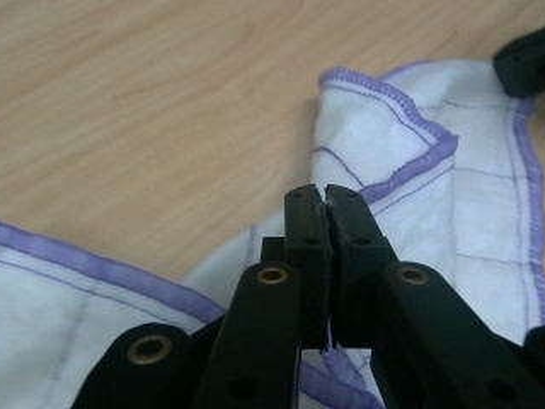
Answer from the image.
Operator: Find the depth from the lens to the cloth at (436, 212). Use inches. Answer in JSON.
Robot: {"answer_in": 5.9}
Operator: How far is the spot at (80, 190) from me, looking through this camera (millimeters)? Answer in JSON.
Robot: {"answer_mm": 175}
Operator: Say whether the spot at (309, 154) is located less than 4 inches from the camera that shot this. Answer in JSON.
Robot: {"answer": false}
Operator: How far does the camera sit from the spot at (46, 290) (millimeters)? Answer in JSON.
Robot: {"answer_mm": 151}
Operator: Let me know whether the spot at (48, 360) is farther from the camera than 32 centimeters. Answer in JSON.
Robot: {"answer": false}
